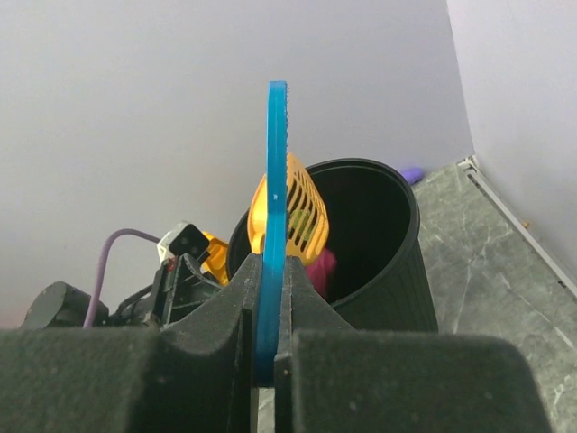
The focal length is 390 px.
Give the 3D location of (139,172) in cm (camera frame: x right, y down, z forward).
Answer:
(-29.1, -8.5, 76.3)

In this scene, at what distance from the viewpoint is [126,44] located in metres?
0.622

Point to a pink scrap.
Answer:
(321, 271)

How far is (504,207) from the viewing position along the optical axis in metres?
0.702

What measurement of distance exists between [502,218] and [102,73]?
0.722 meters

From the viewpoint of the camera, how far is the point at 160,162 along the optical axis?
2.475 feet

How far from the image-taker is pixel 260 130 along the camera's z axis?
2.398 ft

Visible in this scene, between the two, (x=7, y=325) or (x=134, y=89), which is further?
(x=7, y=325)

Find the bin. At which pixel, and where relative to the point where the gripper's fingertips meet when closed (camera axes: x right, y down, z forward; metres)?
(389,271), offset (0.101, 0.034, 0.223)

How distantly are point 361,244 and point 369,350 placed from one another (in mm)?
568

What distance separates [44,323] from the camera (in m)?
0.354

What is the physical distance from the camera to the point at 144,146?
0.730 metres

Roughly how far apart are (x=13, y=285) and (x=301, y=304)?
1.047 m

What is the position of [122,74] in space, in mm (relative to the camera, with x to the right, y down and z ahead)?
(-277, -237, 648)

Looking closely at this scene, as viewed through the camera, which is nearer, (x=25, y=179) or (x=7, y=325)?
(x=25, y=179)

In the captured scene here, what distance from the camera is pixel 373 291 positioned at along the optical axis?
375 millimetres

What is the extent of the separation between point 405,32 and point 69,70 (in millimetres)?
558

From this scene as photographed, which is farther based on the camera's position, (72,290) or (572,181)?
(572,181)

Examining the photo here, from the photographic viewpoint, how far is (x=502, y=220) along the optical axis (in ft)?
2.196
